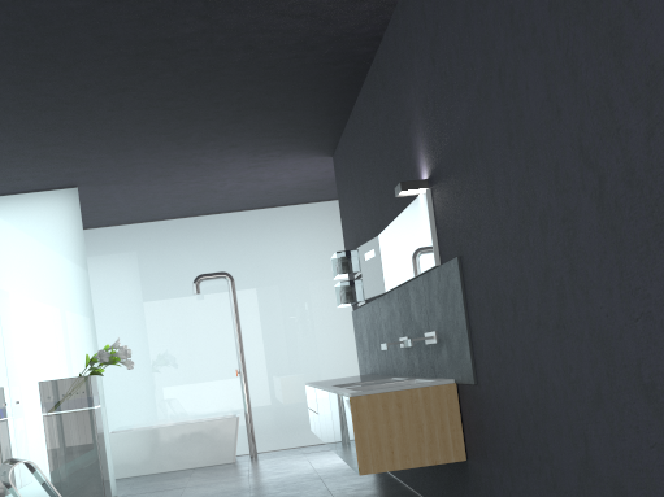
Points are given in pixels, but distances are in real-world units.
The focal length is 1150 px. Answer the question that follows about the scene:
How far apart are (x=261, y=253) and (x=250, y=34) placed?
9.51 meters

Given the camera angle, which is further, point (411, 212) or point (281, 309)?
point (281, 309)

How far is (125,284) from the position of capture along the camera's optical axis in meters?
17.8

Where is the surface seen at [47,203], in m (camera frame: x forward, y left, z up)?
(14.05, 3.42, 0.54)

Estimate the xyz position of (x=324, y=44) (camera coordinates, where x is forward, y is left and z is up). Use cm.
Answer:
(921, 6, 160)

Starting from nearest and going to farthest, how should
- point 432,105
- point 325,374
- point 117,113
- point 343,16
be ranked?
point 432,105
point 343,16
point 117,113
point 325,374

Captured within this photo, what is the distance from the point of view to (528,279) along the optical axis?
18.3 feet

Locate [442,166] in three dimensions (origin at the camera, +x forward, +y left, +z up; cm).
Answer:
(740, -71, 52)

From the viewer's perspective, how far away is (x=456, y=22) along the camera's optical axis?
6.51m

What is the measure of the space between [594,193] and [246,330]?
1374cm

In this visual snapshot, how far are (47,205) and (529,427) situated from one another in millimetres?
9414

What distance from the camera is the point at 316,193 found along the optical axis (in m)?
17.4

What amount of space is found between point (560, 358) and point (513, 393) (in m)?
1.02

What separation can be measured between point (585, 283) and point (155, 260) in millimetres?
13747

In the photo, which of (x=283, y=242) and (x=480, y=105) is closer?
(x=480, y=105)

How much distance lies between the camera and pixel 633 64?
3.88 m

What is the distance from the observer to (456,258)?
7173 mm

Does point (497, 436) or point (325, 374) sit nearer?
point (497, 436)

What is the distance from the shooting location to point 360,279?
12.6 meters

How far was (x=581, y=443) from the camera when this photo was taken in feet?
16.3

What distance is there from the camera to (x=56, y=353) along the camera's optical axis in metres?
13.9

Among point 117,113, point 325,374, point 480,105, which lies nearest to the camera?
point 480,105

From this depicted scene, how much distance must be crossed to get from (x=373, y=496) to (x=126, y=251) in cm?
842
